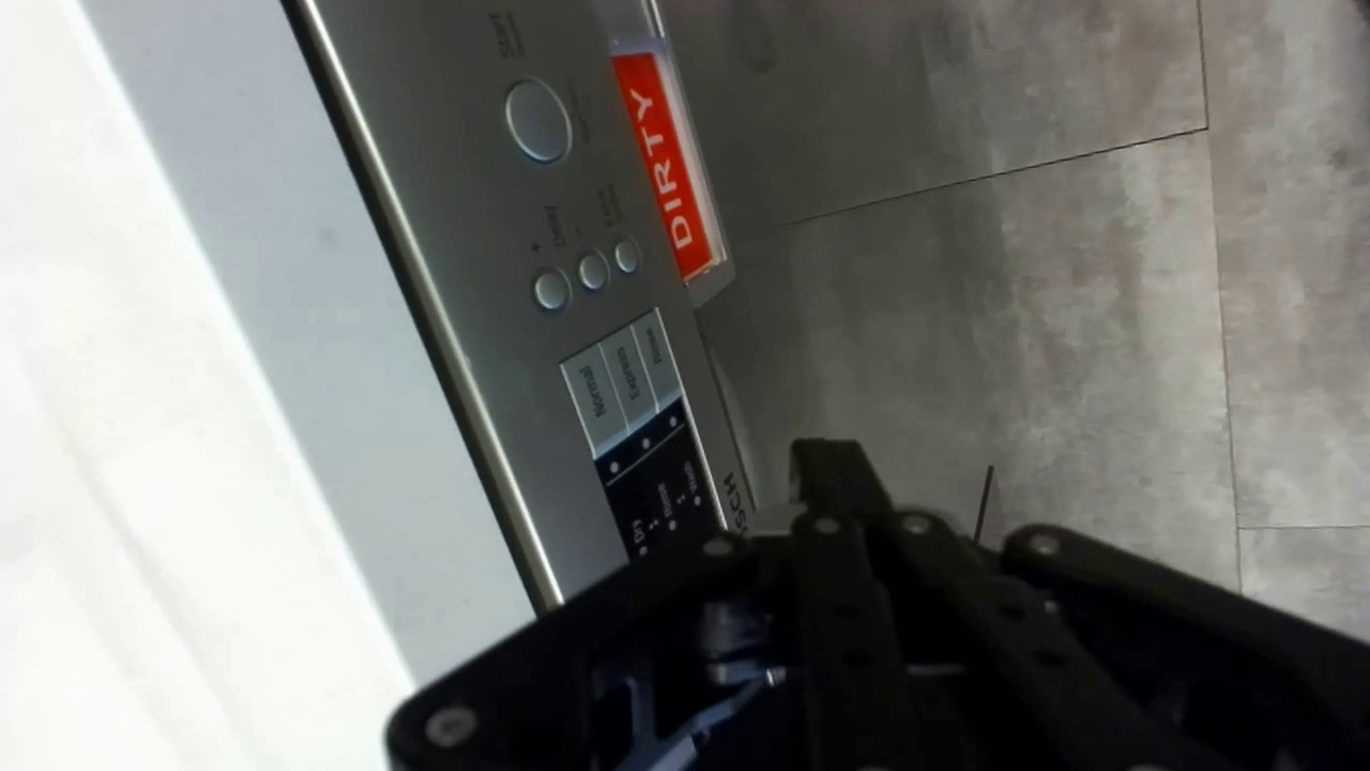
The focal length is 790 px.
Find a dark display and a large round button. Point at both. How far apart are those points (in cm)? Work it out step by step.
Dark display: at (658, 486), depth ≈ 23.9 cm
Large round button: at (538, 121), depth ≈ 20.6 cm
Difference across the image ≈ 10.4 cm
Depth difference = 23.9 − 20.6 = 3.3 cm
Straight-line distance = √(difference across the image² + depth difference²) = √(10.4² + 3.3²) = 10.9 cm
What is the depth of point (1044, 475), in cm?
96.4
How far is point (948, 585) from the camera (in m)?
0.104
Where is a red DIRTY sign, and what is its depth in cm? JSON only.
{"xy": [668, 167], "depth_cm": 27.3}
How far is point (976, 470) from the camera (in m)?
0.990
